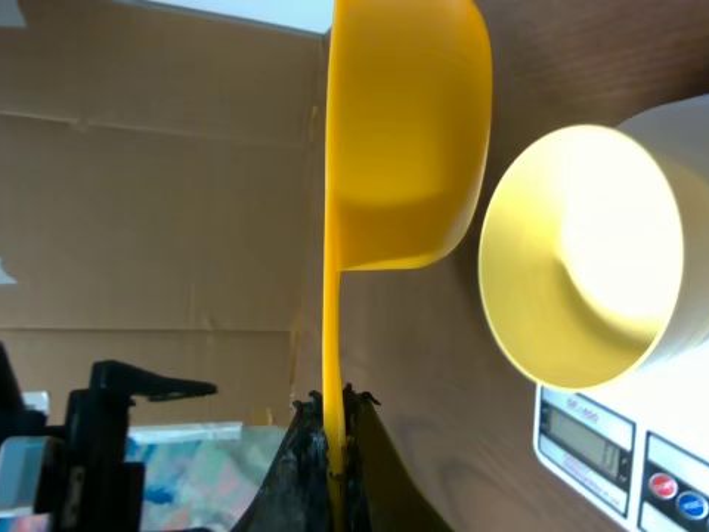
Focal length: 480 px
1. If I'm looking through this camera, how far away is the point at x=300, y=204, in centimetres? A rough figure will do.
around 98 centimetres
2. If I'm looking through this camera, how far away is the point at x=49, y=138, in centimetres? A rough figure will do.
around 80 centimetres
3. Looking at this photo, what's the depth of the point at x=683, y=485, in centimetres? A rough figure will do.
around 23 centimetres
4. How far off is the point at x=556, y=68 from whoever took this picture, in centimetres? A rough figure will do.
around 35 centimetres
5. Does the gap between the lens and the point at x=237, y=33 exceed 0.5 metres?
yes
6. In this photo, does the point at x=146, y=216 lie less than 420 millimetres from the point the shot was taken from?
no
